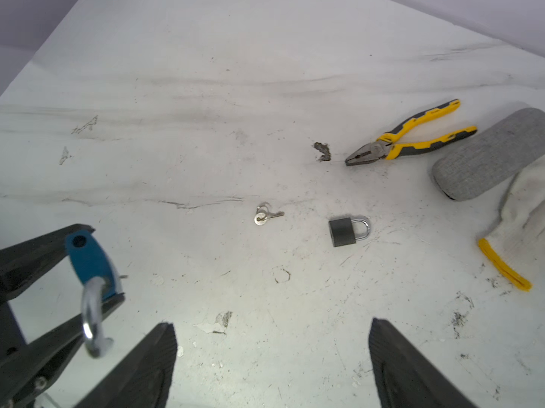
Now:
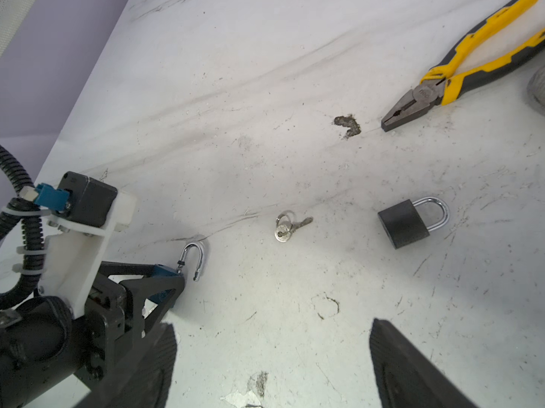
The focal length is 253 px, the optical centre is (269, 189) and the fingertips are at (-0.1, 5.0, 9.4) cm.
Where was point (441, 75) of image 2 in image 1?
[390, 140]
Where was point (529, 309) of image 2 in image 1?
[394, 295]
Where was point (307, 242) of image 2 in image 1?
[276, 229]
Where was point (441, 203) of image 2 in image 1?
[367, 225]
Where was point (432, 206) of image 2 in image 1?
[361, 225]
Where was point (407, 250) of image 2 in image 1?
[340, 249]
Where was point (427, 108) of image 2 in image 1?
[376, 159]
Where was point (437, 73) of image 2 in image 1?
[388, 138]
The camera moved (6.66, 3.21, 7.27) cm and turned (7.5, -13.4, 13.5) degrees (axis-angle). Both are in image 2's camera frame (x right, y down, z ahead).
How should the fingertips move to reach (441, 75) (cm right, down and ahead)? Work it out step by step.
Same point in image 1: (390, 140)
Lens distortion: small
With the camera's turn undone = (390, 140) rotated by (-7.5, 13.4, -13.5) degrees = (455, 131)
Parallax in y = 131 - 75 = 56 px
Pixels from centre = 131 - 189 = -58 px
Depth = (focal length * move down - pixels from centre * move ahead) / parallax = (253 * 3.21 - (-58) * 7.27) / 56 = (812.13 - (-421.66)) / 56 = 1233.79 / 56 = 22.0 cm
Right of the camera ~ 14.9 cm
Down from the camera ~ -9.3 cm
Offset = (right, down, depth) - fingertips = (14.9, -9.3, 22.0) - (-0.1, 5.0, 9.4) = (15.0, -14.3, 12.6) cm
Would the fingertips close on that exact spot? no
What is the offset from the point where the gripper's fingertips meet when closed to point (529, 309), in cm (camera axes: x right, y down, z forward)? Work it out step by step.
Same point in image 1: (394, 295)
Lens distortion: small
With the camera's turn undone = (394, 295) rotated by (-7.5, 13.4, -13.5) degrees = (524, 311)
Parallax in x = 524 - 529 = -5 px, too small to triangulate
Depth by eye ~ 17.6 cm
Right of the camera ~ 18.1 cm
Down from the camera ~ 7.8 cm
Offset = (right, down, depth) - fingertips = (18.1, 7.8, 17.6) - (-0.1, 5.0, 9.4) = (18.2, 2.8, 8.2) cm
Would the fingertips close on that exact spot? no
